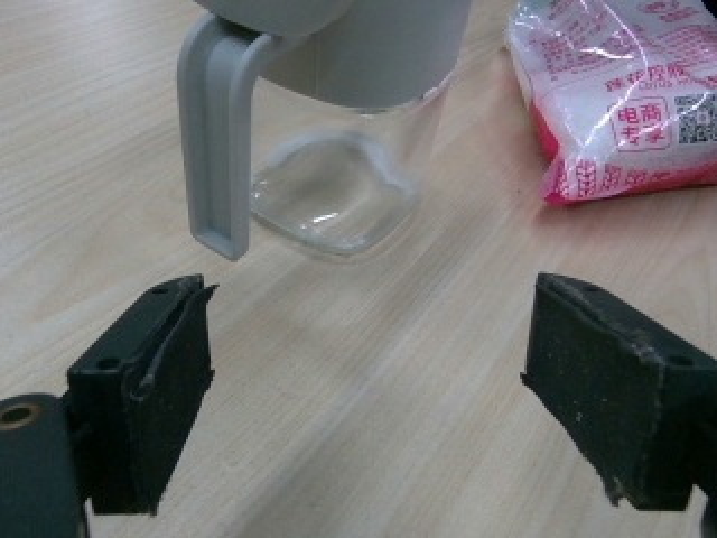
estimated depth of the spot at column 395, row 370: 17 cm
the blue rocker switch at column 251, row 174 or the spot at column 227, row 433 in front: blue rocker switch not visible
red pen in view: no
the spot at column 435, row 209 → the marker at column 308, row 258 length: no marker in this image
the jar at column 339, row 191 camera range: 23 cm
